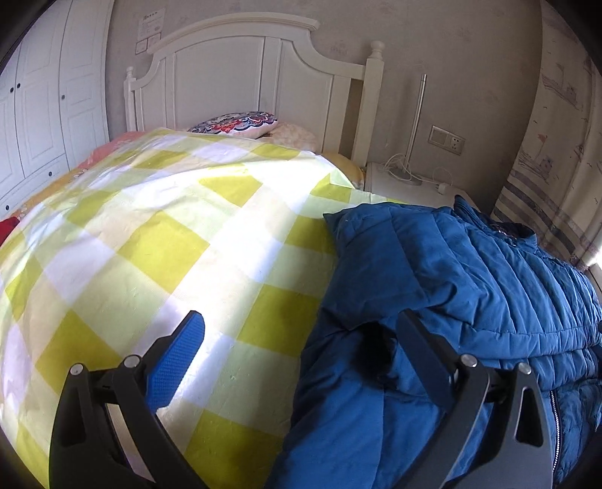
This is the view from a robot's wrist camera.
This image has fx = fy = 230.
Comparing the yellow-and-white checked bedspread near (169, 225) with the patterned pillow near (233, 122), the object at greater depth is the patterned pillow.
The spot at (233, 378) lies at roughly 5.0 in from the camera.
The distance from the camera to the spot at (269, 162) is 10.8 in.
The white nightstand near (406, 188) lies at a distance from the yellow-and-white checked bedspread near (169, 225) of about 31.0 in.
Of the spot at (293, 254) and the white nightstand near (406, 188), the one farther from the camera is the white nightstand near (406, 188).
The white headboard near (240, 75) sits 33.0 in from the camera.
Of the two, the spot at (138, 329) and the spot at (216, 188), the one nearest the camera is the spot at (138, 329).
